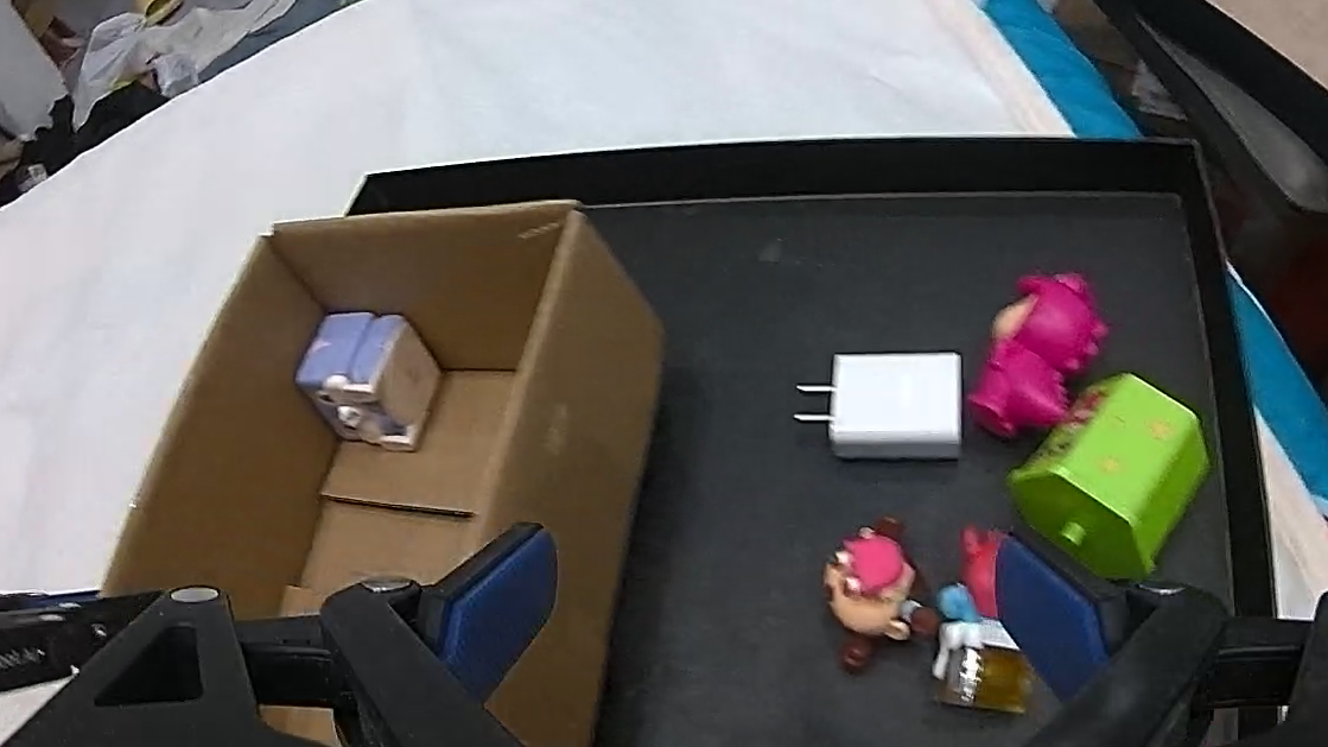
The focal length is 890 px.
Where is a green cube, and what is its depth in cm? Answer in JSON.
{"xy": [1110, 474], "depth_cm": 26.9}
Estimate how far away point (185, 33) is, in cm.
149.9
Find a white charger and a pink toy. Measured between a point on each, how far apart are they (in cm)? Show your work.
White charger: at (895, 405), depth ≈ 32.7 cm
Pink toy: at (1039, 354), depth ≈ 32.1 cm
Difference in the image plane ≈ 5.7 cm
Depth difference = 32.7 - 32.1 = 0.6 cm
Straight-line distance = √(difference in the image plane² + depth difference²) = √(5.7² + 0.6²) = 5.7 cm
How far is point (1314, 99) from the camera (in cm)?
38.3
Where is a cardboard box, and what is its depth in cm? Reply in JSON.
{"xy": [560, 399], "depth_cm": 26.3}
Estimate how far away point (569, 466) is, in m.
0.265
